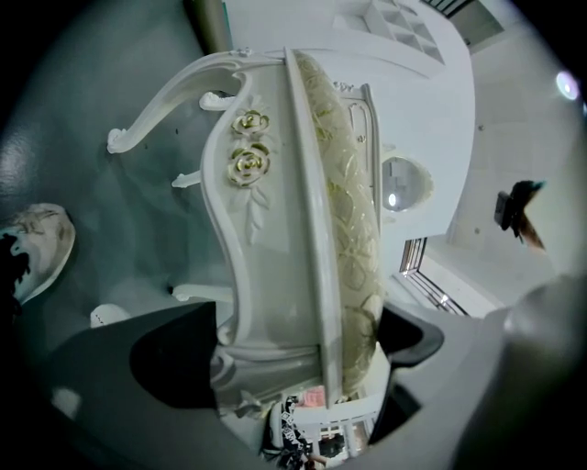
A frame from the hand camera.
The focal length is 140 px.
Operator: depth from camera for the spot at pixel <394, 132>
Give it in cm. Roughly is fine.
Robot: 79
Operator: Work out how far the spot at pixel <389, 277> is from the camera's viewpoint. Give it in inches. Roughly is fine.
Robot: 120
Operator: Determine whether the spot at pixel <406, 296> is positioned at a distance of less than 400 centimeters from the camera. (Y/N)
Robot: Y
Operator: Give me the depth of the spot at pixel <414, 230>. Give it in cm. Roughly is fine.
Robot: 109
